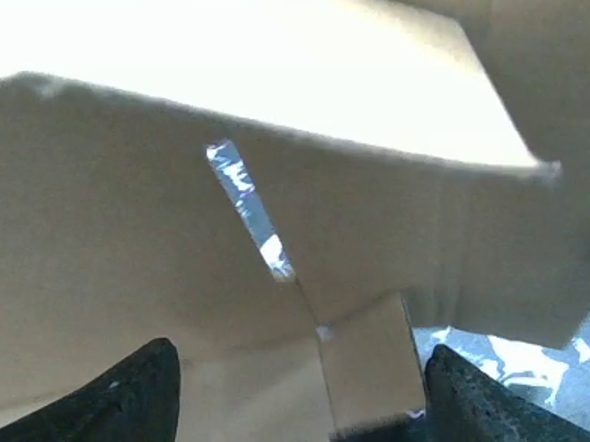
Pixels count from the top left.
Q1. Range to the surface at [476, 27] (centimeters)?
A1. 7.5 cm.

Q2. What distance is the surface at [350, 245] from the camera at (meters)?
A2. 0.124 m.

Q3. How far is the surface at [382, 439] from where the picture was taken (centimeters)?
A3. 16.4 cm.

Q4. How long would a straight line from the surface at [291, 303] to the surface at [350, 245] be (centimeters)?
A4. 3.9 cm.

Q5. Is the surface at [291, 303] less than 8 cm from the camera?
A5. No.

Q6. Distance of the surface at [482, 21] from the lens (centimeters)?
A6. 7.4 cm.

